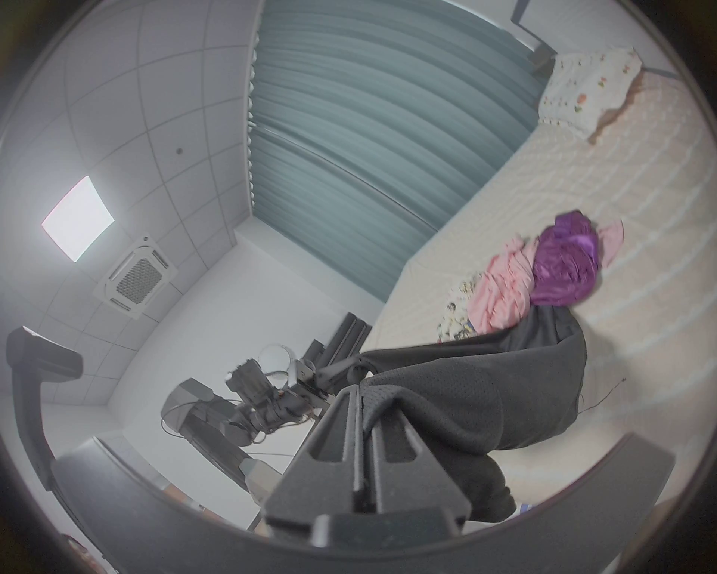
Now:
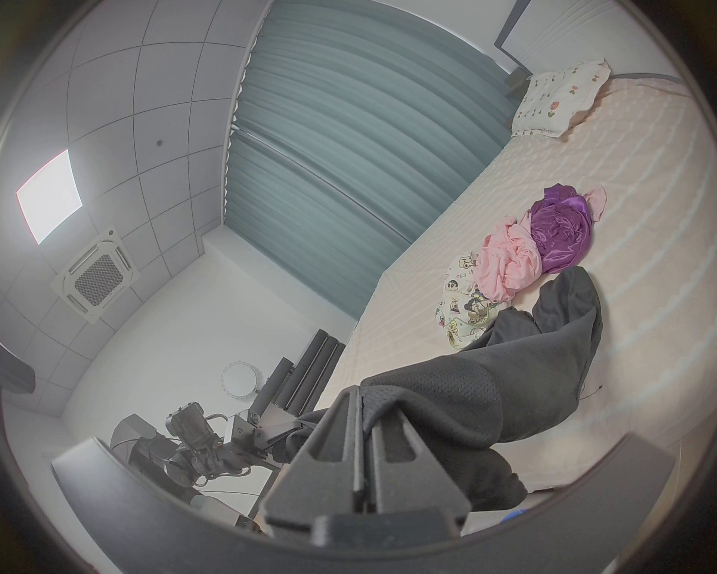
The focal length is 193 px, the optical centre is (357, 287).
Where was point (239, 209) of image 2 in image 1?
[266, 200]
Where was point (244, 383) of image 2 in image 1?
[279, 362]
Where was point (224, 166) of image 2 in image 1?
[247, 162]
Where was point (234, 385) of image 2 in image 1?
[270, 364]
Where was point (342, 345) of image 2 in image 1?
[369, 327]
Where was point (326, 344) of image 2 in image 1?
[355, 326]
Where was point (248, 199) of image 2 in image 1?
[273, 191]
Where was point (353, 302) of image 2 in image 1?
[380, 285]
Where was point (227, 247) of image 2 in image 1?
[258, 238]
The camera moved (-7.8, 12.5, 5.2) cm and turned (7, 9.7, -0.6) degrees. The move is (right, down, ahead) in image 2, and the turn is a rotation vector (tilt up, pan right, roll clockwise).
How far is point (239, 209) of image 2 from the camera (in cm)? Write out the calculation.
Same point in image 1: (266, 200)
Lens distortion: too large to triangulate
Depth ≈ 246.7 cm
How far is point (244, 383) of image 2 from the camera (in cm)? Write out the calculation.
Same point in image 1: (279, 362)
Lens distortion: too large to triangulate
Depth ≈ 217.8 cm
